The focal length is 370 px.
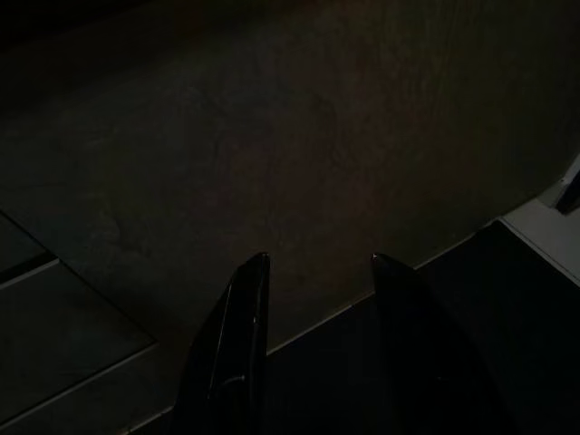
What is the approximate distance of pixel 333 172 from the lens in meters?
0.47

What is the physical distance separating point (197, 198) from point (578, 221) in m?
0.96

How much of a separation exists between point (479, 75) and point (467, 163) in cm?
17.6

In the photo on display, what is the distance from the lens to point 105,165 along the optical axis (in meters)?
0.32

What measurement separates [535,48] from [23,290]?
0.69 meters

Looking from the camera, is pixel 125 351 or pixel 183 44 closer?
pixel 183 44

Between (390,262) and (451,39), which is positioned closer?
(390,262)

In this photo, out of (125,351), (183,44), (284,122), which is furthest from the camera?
(125,351)

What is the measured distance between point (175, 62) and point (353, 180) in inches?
11.24

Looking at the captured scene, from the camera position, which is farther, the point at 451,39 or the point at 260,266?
the point at 451,39

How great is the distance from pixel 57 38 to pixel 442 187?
573 millimetres

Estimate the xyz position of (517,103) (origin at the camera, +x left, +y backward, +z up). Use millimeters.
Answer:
(-351, -567, 161)

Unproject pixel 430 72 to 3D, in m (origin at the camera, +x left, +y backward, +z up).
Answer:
(-0.166, -0.434, 0.160)

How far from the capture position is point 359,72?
0.38m

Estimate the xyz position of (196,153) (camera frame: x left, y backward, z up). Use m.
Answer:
(0.091, -0.354, 0.053)

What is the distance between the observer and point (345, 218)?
0.55 m

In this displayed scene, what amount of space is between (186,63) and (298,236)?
0.968 ft

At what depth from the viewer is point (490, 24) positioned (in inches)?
16.84

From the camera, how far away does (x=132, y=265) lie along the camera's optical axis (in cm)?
41.3

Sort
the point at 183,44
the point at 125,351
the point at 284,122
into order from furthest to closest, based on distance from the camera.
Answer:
the point at 125,351, the point at 284,122, the point at 183,44

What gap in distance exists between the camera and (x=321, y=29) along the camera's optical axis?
13.05 inches

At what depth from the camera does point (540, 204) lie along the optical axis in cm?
93.8

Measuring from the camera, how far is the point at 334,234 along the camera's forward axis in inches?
22.33
